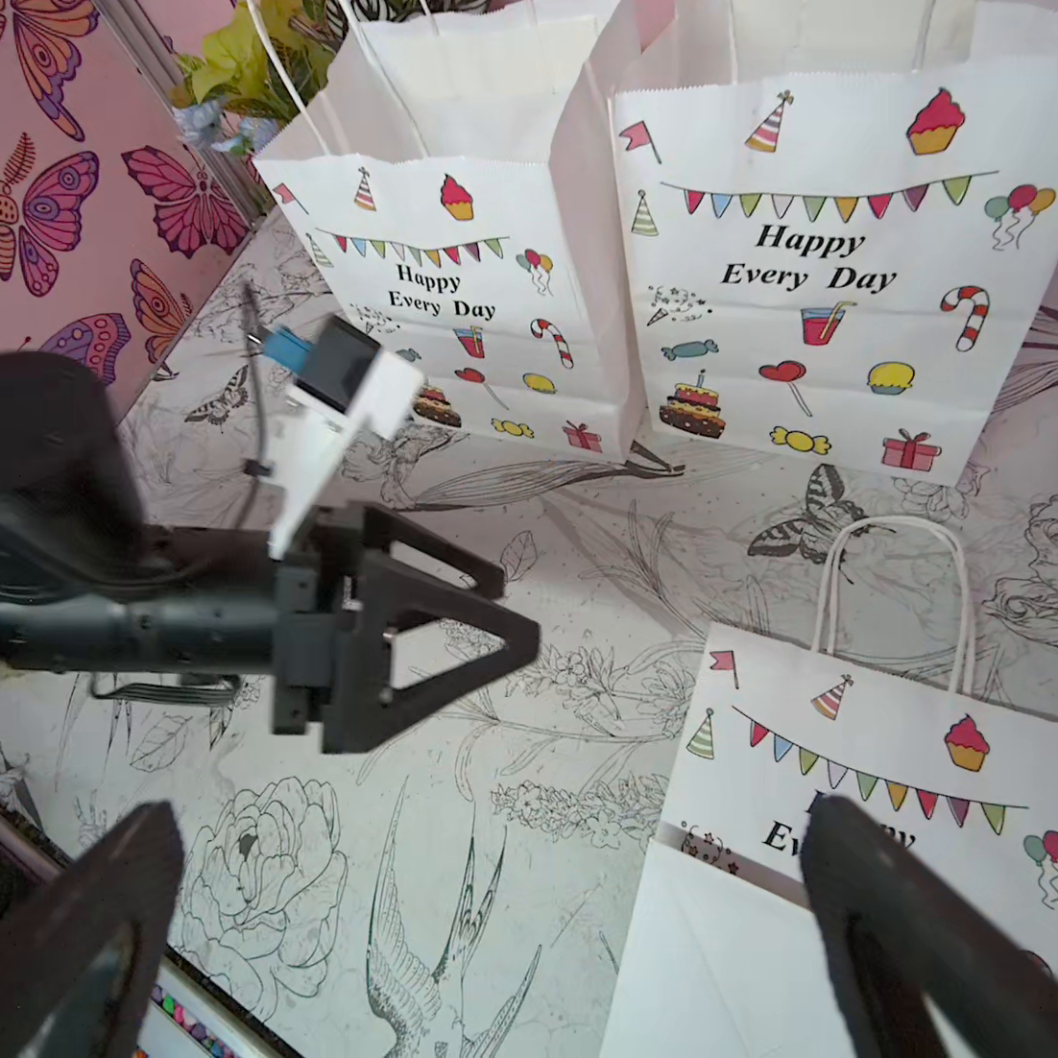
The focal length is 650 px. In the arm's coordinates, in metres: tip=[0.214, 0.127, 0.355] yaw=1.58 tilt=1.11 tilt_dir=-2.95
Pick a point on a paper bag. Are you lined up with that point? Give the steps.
Paper bag: pixel (437, 176)
Where the gripper would land if it went straight down: (696, 932)
Error right in the picture ≈ -0.062 m
Error up in the picture ≈ 0.312 m
Picture right, in the arm's axes = (cos(yaw), sin(yaw)) = (cos(1.58), sin(1.58)) = (-0.009, 1.000)
Picture up, in the arm's axes = (-sin(yaw), cos(yaw)) = (-1.000, -0.009)
Move = error right × picture right + error up × picture up = -0.062 × (-0.009, 1.000) + 0.312 × (-1.000, -0.009) = (-0.311, -0.065) m
Goal = tip + move = (0.214, 0.127) + (-0.311, -0.065) = (-0.097, 0.062) m
Distance to move = √((-0.311)² + (-0.065)²) = 0.318 m
Lined up (within 0.02 m)? 0.318 ≥ 0.02, so no
